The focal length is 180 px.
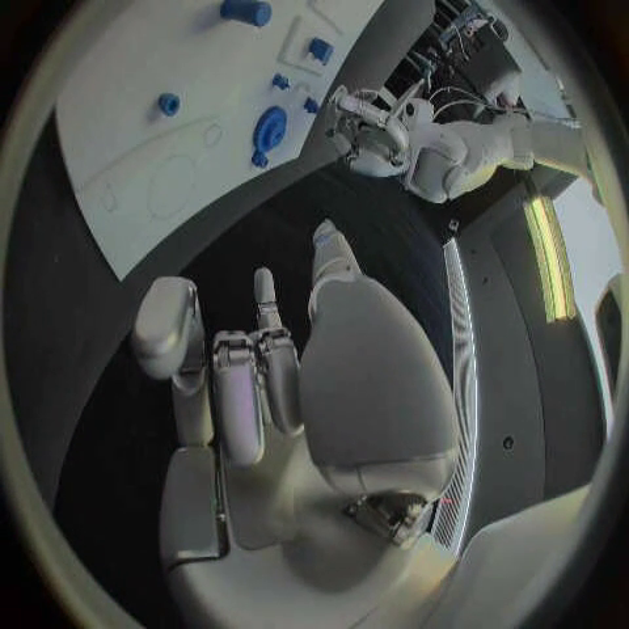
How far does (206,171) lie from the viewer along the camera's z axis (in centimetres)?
16.5

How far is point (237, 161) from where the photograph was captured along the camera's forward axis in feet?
0.666

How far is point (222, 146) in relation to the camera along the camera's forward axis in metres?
0.158

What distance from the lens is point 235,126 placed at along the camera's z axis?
0.152m

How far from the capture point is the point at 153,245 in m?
0.157

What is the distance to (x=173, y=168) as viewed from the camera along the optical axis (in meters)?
0.121

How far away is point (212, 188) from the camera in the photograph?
0.196m

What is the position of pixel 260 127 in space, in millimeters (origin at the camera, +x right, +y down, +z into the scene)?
(-65, -198, 179)

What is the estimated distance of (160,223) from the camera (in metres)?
0.149

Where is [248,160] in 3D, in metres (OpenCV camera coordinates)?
(-0.092, -0.186, 0.219)

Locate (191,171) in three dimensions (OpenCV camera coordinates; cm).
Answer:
(-13.0, -12.7, 14.5)

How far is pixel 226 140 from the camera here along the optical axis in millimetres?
157
